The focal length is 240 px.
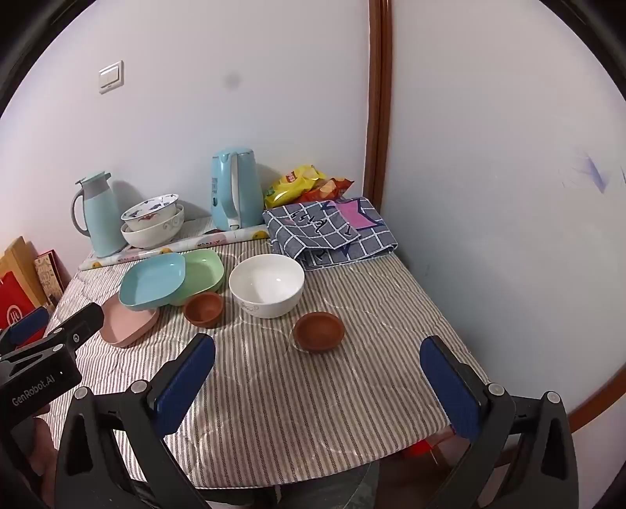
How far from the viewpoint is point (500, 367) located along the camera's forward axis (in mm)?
358

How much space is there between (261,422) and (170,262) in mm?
348

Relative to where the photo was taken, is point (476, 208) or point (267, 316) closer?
point (267, 316)

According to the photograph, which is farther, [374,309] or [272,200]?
[272,200]

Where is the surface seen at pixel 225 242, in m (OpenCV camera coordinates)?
(-0.222, -0.058, 0.545)

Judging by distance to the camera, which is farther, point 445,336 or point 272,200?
point 272,200

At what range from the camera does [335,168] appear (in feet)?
2.389

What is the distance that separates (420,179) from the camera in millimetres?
557

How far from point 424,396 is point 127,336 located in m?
0.463

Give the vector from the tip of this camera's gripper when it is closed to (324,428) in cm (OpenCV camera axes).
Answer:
(0.6, 15.9, 11.7)

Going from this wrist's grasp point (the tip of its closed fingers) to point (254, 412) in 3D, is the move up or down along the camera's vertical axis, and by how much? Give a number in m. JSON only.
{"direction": "down", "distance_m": 0.147}

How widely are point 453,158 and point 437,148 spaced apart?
5.8 cm

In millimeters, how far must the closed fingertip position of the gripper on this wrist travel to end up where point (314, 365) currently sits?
214

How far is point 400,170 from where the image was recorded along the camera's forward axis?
2.078 feet

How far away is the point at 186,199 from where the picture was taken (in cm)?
64.1

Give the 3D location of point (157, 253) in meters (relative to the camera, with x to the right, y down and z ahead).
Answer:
(-0.398, -0.033, 0.501)

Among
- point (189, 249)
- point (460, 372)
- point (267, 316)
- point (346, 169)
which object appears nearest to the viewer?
point (460, 372)

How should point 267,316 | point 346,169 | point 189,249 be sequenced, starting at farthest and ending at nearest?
1. point 346,169
2. point 189,249
3. point 267,316

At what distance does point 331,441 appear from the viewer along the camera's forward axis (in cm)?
23.2

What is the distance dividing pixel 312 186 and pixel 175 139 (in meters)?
0.429

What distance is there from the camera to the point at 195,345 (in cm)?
8.9

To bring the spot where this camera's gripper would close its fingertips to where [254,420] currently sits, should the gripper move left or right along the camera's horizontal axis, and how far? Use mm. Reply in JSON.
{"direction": "left", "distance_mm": 81}

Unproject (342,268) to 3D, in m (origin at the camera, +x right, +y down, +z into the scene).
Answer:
(0.049, 0.001, 0.496)

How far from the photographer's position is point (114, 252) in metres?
0.510

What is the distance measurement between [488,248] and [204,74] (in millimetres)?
815

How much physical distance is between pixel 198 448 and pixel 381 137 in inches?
33.10

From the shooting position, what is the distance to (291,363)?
0.319 meters
